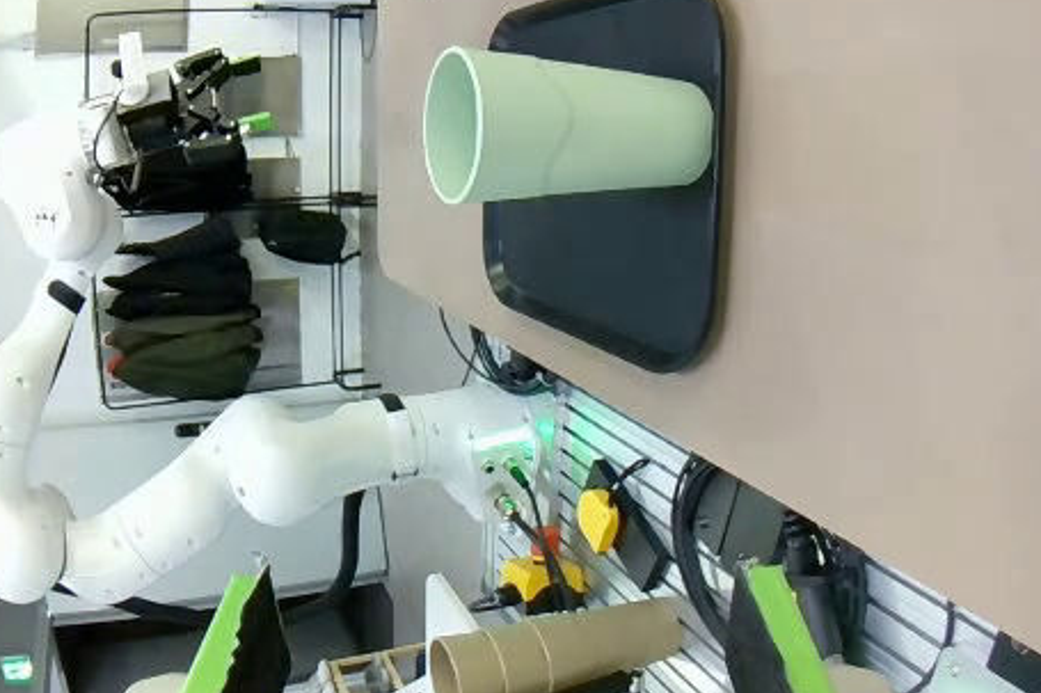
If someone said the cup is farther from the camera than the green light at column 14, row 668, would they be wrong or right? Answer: wrong
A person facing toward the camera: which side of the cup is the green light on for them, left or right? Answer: right
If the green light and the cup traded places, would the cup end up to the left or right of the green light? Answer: left
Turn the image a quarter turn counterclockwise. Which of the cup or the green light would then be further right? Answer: the green light
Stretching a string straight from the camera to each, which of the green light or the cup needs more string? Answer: the green light
